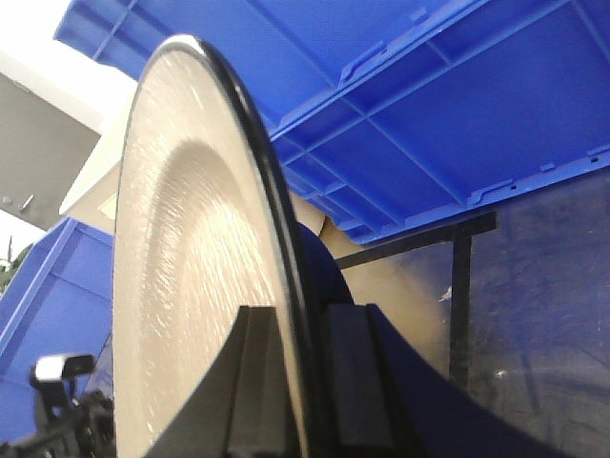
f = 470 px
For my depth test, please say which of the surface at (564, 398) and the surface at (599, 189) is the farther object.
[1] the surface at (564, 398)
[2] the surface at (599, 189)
[2] the surface at (599, 189)
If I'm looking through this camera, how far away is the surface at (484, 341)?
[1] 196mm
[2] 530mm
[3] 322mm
[3] 322mm
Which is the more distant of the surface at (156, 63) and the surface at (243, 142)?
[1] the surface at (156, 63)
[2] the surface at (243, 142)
[1] the surface at (156, 63)
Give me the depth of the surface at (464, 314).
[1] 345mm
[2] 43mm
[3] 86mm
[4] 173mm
[1] 345mm
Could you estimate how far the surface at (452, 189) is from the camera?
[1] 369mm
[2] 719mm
[1] 369mm
